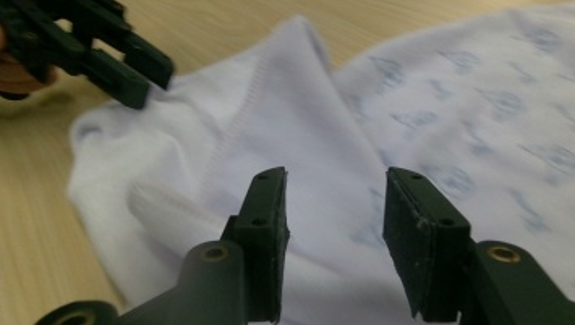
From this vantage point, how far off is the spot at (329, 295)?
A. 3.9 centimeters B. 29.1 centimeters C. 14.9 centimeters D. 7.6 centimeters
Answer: C
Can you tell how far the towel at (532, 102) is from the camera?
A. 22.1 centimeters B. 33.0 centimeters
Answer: A
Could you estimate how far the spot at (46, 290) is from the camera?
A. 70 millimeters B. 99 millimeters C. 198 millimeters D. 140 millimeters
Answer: C
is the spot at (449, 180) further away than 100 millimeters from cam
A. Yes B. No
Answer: A
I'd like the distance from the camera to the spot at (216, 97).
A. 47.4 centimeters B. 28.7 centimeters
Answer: B
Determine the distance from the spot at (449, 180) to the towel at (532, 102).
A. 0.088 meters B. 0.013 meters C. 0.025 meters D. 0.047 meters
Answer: A
